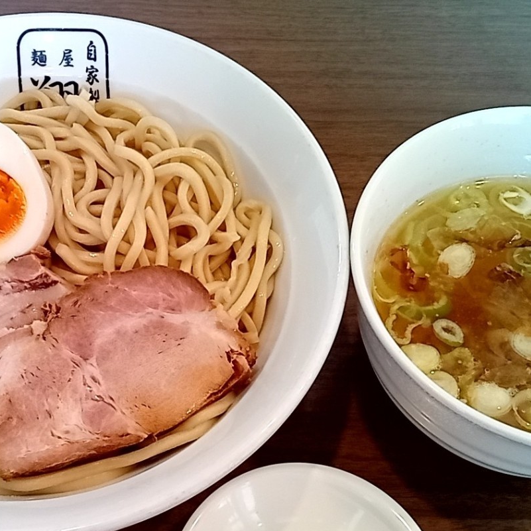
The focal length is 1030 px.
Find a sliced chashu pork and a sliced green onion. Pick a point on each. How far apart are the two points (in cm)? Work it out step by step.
Sliced chashu pork: pixel (100, 372), depth ≈ 35.2 cm
Sliced green onion: pixel (490, 398), depth ≈ 34.8 cm
Difference in the image plane ≈ 13.2 cm
Depth difference = 35.2 - 34.8 = 0.4 cm
Straight-line distance = sqrt(difference in the image plane^2 + depth difference^2) = sqrt(13.2^2 + 0.4^2) = 13.2 cm
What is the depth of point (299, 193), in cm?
37.6
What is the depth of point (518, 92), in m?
0.48
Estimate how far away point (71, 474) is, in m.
0.35
